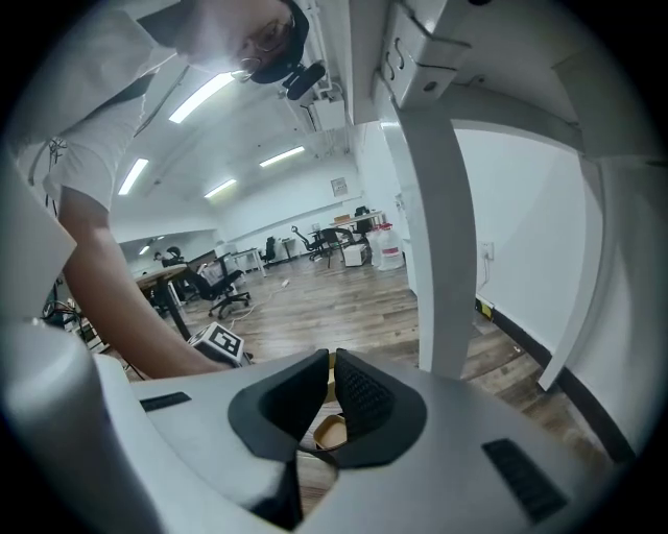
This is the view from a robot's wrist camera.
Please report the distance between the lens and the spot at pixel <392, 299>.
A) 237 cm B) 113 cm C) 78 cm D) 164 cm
B) 113 cm
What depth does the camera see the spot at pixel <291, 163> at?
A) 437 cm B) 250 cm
A) 437 cm
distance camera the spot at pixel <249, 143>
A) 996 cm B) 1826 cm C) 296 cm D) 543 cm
C) 296 cm
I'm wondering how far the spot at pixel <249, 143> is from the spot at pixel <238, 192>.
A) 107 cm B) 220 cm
B) 220 cm
